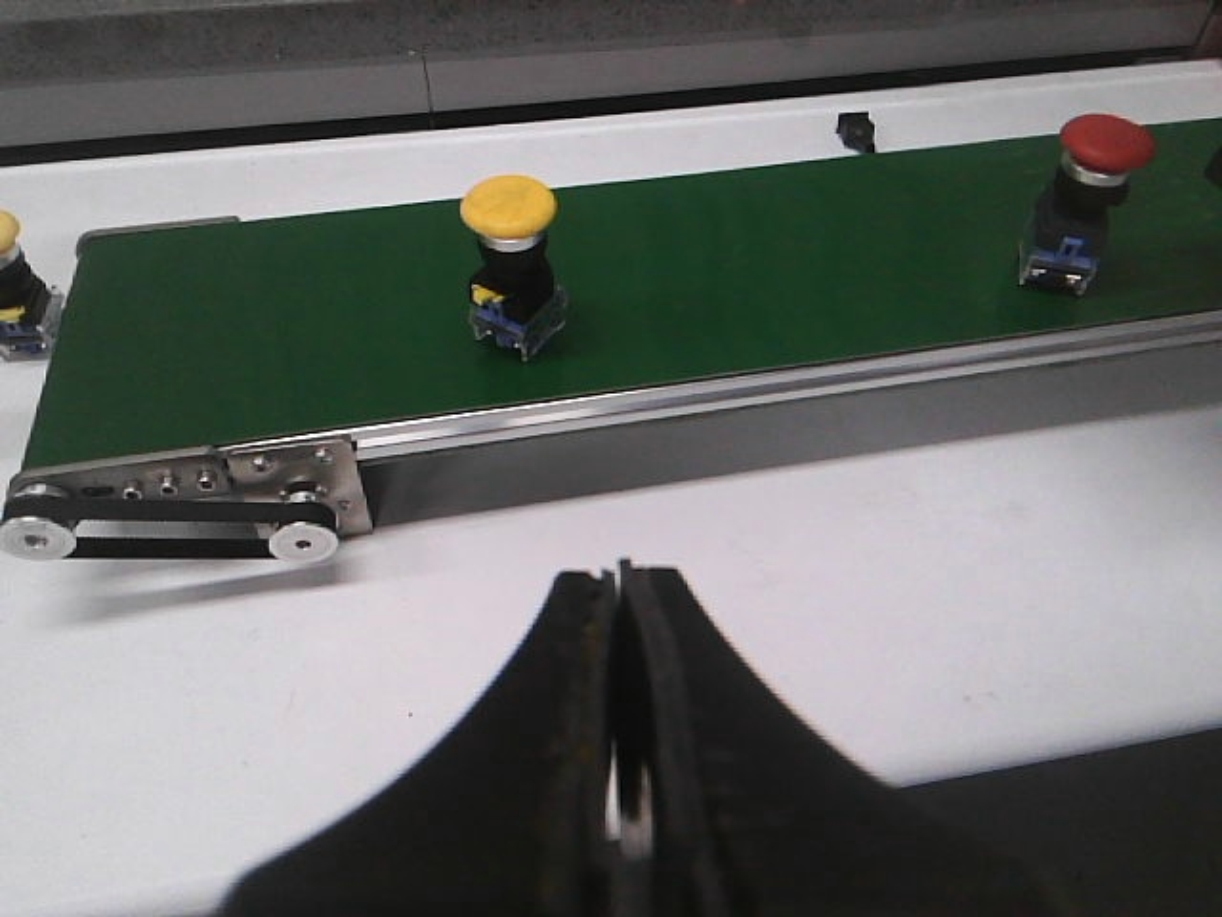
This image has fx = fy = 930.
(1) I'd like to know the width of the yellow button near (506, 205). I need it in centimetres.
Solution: The physical width of the yellow button near (506, 205) comes out to 3.8cm.
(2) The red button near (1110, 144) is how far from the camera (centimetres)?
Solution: Measured from the camera, the red button near (1110, 144) is 40.0cm away.
